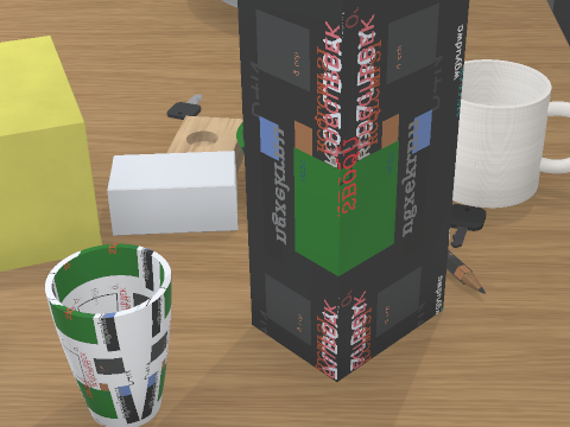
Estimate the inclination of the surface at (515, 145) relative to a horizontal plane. Approximately 90°.
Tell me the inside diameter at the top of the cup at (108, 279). Approximately 5.5 centimetres.
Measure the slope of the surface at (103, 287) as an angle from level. Approximately 83°.
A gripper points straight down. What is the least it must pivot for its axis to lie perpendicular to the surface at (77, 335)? Approximately 85°.
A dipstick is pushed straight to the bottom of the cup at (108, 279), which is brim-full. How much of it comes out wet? Approximately 8.2 centimetres.
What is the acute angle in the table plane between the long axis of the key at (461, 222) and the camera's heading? Approximately 20°.
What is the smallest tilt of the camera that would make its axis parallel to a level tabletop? Approximately 33°.
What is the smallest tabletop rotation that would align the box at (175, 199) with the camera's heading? Approximately 88°.
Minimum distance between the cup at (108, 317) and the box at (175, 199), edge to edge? Approximately 13.8 centimetres.
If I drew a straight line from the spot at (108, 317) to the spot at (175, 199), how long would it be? Approximately 20.5 centimetres.
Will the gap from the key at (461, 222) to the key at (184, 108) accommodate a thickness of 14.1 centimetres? Yes.
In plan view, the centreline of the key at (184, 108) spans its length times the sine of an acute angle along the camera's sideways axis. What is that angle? Approximately 22°.
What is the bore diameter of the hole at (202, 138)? Approximately 2.4 centimetres.
